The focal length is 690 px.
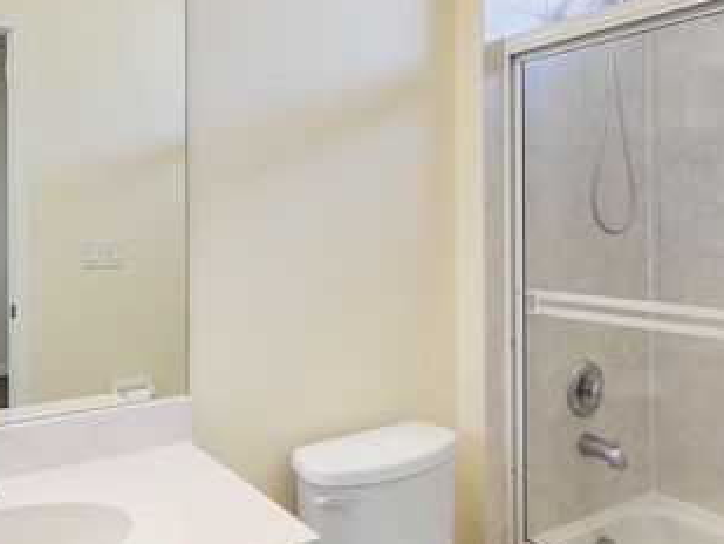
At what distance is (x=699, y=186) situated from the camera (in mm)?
2121

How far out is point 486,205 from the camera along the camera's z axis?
1.90 metres

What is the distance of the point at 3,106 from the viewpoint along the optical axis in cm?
128

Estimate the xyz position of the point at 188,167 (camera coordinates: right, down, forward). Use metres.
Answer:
(-0.37, -0.23, 1.46)

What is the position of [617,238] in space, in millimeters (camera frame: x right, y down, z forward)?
(800, -111, 2138)

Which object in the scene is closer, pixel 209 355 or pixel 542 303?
pixel 209 355

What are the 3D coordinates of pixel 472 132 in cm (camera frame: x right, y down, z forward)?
(31, -40, 190)

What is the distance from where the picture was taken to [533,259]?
1997 mm

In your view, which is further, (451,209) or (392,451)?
(451,209)

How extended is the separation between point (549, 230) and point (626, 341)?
45 centimetres

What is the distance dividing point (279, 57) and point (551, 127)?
87cm

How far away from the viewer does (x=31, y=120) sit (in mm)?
1309

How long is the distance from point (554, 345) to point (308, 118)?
0.99m

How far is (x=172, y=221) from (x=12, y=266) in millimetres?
307

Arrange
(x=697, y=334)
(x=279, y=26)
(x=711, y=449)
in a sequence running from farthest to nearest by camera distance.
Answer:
(x=711, y=449)
(x=697, y=334)
(x=279, y=26)

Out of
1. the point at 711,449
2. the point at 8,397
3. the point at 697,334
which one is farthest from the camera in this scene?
the point at 711,449

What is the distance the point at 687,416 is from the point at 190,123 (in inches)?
70.4

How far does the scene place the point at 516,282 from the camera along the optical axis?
6.50 ft

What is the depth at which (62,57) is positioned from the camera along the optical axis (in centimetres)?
133

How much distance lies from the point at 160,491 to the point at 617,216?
1586mm

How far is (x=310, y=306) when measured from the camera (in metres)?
1.69

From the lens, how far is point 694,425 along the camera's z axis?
7.31ft
